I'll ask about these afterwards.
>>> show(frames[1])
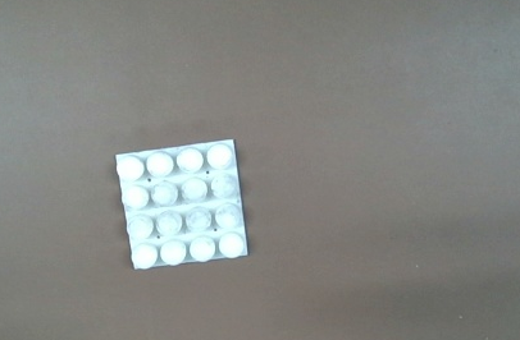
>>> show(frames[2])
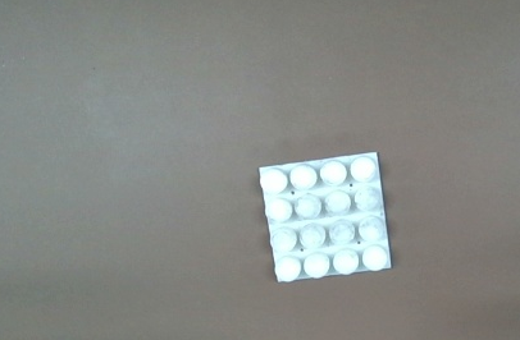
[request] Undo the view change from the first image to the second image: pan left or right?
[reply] right
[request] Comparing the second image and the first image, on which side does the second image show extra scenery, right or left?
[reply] left
